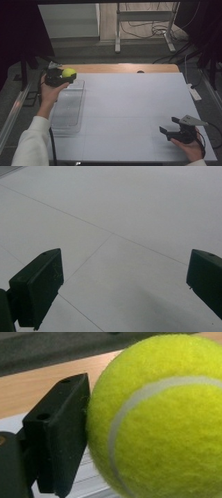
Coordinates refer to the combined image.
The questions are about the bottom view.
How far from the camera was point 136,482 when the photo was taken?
0.086 metres

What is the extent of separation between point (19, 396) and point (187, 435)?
0.344 m

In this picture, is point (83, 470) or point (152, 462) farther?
point (83, 470)

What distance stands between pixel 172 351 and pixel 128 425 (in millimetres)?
30

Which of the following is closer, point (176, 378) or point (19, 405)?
point (176, 378)

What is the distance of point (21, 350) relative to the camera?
1.548 meters

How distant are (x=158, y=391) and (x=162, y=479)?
0.029 metres

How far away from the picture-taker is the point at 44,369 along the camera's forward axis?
16.30 inches

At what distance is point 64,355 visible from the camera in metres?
1.490

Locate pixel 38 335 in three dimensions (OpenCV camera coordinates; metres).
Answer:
(-0.423, -0.478, 1.619)

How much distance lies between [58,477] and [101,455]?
0.66 inches

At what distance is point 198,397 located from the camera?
0.076m

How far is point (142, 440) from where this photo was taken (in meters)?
0.081

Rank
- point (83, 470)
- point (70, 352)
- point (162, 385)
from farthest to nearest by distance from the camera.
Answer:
point (70, 352)
point (83, 470)
point (162, 385)

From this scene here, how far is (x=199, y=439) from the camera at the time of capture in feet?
0.248

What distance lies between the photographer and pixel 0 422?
0.334m

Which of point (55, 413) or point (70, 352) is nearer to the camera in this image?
point (55, 413)

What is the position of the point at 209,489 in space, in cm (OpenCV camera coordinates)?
(3.3, 2.5, 8.0)

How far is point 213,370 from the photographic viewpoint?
8.1 cm

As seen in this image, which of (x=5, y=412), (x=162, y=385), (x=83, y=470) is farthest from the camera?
(x=5, y=412)

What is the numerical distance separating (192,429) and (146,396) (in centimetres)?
1.8

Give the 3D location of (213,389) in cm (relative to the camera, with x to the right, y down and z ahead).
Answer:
(3.3, -0.8, 7.7)

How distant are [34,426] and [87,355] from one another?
1.440m
